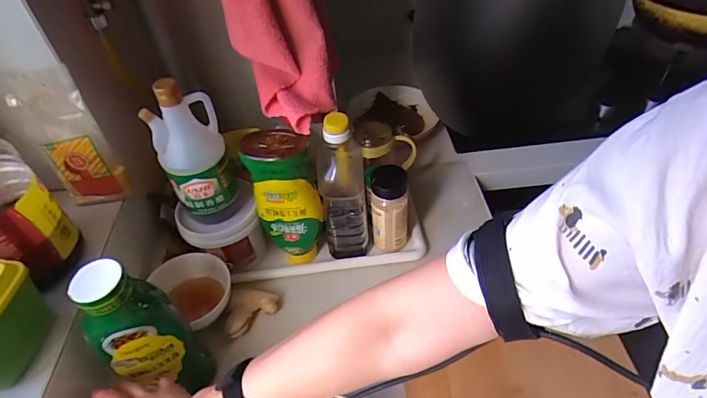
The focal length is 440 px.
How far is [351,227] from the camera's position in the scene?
69.3 centimetres

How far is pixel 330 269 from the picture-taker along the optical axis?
2.372 ft

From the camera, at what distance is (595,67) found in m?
1.11

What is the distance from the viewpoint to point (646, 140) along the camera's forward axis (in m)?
0.21

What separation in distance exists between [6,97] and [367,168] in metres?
0.51

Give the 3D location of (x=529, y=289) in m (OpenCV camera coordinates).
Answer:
(0.102, 0.052, 0.253)

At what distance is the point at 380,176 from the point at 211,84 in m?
0.32

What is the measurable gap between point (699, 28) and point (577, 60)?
9.65 inches

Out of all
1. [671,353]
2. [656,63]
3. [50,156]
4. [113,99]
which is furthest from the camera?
[656,63]

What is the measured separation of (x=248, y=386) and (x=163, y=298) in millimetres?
202

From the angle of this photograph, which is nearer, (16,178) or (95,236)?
(16,178)

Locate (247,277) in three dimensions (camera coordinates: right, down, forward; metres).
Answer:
(-0.176, 0.129, 0.723)

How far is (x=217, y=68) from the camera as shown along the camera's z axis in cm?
69.5

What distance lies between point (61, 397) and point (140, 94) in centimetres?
43.4

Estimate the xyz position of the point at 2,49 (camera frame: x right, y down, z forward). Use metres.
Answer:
(-0.397, -0.169, 0.496)

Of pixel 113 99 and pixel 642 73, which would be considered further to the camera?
pixel 642 73

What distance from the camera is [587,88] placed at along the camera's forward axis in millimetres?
1133

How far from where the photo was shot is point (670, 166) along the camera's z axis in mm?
194

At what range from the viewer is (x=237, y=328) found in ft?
2.15

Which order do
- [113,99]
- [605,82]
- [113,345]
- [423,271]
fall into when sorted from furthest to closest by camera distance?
[605,82], [113,99], [113,345], [423,271]

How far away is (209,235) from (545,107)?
875mm

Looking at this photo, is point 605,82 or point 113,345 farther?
point 605,82

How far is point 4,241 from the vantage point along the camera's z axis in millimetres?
471
